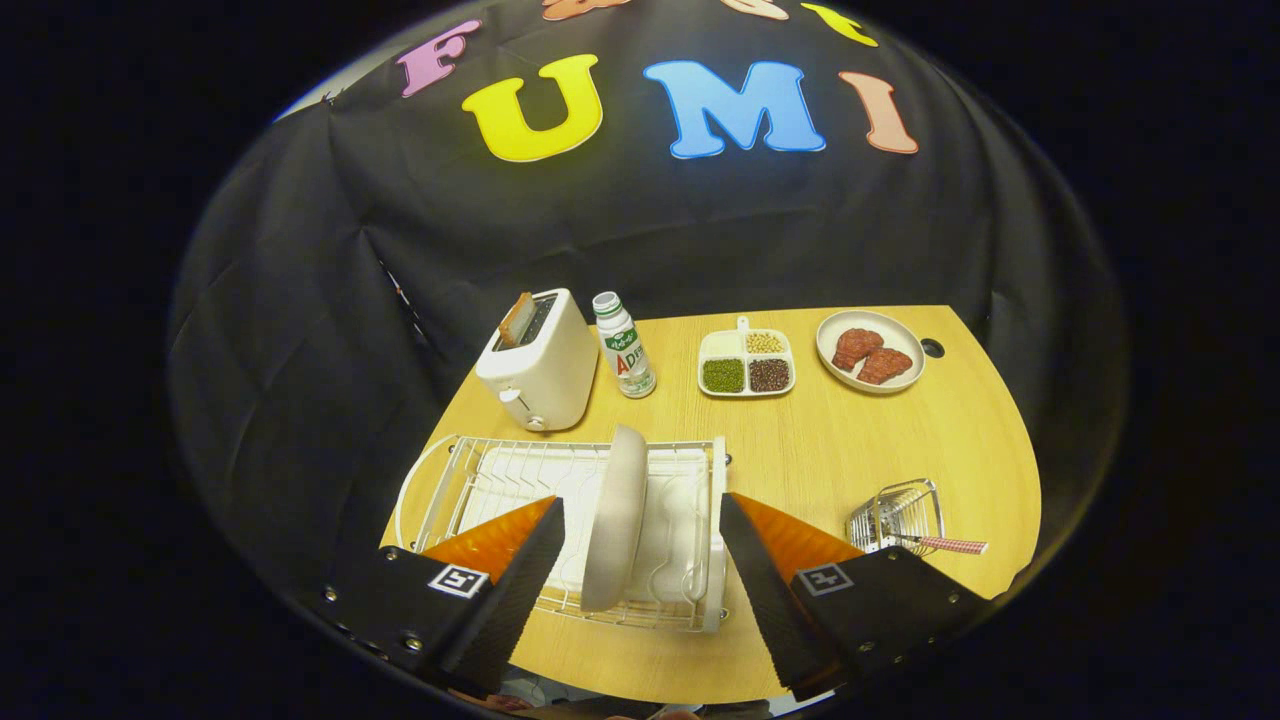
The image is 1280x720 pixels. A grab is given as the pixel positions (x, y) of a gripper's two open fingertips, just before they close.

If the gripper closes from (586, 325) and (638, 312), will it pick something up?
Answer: Yes

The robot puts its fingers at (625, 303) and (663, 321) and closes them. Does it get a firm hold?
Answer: No

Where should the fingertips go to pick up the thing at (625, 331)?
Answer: [[590, 325], [635, 312]]

